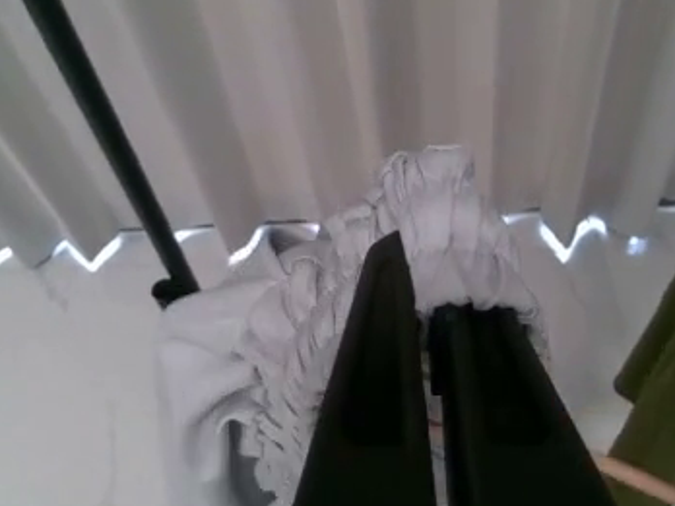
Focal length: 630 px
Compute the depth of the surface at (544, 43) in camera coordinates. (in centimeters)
119.0 centimeters.
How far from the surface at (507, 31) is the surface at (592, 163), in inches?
16.1 inches.
